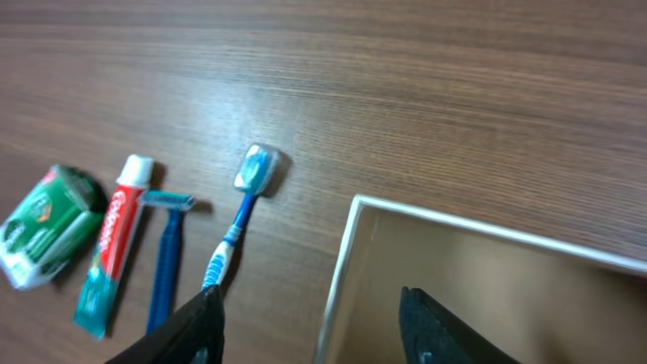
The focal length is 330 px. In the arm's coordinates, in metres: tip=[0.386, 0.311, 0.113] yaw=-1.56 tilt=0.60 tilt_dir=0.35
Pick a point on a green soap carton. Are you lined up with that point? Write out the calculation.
Green soap carton: at (53, 222)
Where the gripper would land if lowered straight down: (362, 258)
Offset right in the image ≈ -0.233 m
Offset up in the image ≈ 0.022 m
Image right, in the arm's axes = (cos(yaw), sin(yaw)) = (cos(-1.56), sin(-1.56)) = (0.011, -1.000)
Image up, in the arm's axes = (-sin(yaw), cos(yaw)) = (1.000, 0.011)
Move = offset right × image right + offset up × image up = -0.233 × (0.011, -1.000) + 0.022 × (1.000, 0.011) = (0.019, 0.233) m
Target = tip + move = (0.386, 0.311) + (0.019, 0.233) = (0.405, 0.544) m
Distance to move = √(0.019² + 0.233²) = 0.234 m
Lined up (within 0.02 m)? 0.234 ≥ 0.02, so no
